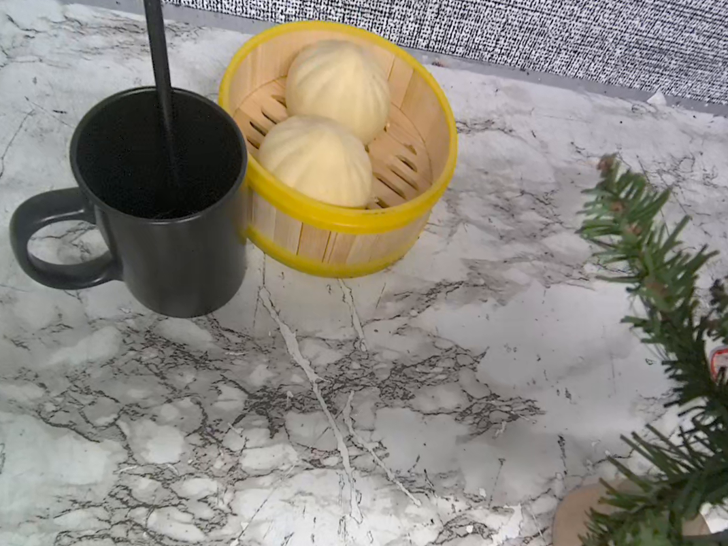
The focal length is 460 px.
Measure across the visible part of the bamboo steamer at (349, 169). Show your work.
Physical span ≈ 17.2 cm
Edge pixels: (316, 20), (372, 273)
Span in pixels = sqrt((372 - 316)^2 + (273 - 20)^2) = 259 px
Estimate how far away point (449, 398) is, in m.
0.312
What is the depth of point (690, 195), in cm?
44.0
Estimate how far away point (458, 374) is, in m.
0.320
